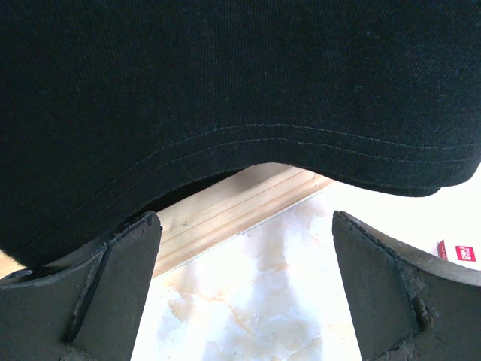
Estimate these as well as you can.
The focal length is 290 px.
Is the red-and-white box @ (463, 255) at a distance of less than 40 cm from the tips of the gripper fingers? Yes or no?
Answer: Yes.
